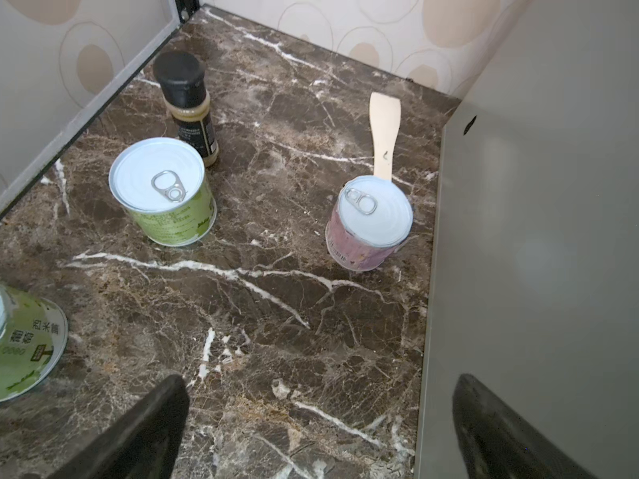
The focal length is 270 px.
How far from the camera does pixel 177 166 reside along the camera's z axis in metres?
0.239

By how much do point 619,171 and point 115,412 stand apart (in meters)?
0.363

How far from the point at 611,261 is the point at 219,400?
27.2cm

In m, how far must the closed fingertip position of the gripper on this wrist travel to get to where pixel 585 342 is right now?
0.140

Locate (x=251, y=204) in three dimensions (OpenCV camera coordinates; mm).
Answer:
(-78, -38, 307)

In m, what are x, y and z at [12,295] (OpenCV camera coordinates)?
(-0.215, 0.037, 0.186)

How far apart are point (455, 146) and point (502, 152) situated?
0.111 meters

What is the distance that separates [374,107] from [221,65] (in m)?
0.234

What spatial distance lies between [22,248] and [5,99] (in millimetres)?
162

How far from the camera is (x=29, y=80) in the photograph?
297 millimetres

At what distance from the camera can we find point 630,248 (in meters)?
0.128

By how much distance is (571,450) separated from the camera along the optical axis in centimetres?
12.6

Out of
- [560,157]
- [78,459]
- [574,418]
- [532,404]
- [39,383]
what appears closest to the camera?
[78,459]

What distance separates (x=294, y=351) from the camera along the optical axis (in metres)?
0.250

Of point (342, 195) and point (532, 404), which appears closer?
point (532, 404)

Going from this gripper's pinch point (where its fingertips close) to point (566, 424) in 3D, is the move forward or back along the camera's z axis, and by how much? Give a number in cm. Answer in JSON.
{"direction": "forward", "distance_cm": 3.7}

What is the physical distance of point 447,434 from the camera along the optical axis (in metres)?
0.206

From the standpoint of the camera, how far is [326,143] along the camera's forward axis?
1.199ft

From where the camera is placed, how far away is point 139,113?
13.02 inches

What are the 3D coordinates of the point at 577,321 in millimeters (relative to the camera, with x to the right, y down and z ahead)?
(135, 40, 141)

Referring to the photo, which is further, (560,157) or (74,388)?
(74,388)

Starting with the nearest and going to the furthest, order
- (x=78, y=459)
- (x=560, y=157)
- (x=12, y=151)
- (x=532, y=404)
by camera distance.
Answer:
(x=78, y=459) → (x=532, y=404) → (x=560, y=157) → (x=12, y=151)

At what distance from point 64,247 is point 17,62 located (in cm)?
20.0

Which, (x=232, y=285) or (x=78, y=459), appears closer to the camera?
(x=78, y=459)

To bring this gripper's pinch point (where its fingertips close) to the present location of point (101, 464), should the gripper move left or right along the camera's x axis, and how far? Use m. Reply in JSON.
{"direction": "left", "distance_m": 0.047}

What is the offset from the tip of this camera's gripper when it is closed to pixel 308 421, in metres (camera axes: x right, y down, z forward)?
(-0.008, 0.094, 0.135)

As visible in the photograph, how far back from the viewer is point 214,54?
40.1cm
